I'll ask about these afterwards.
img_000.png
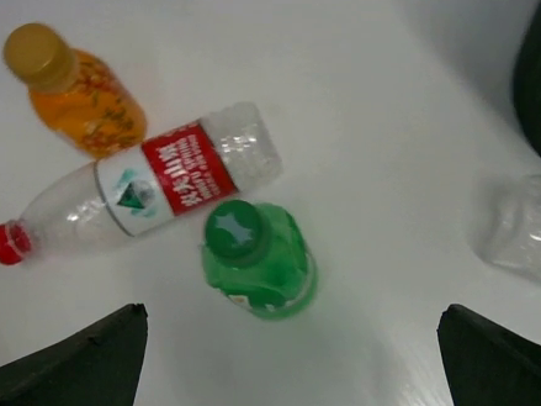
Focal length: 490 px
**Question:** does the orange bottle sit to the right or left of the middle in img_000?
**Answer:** left

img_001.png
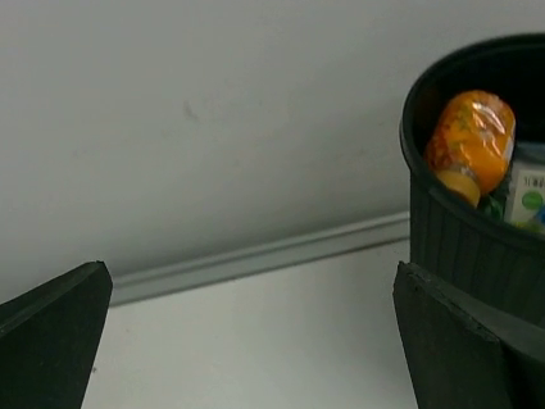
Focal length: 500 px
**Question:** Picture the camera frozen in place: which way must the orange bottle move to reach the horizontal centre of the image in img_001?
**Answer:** left

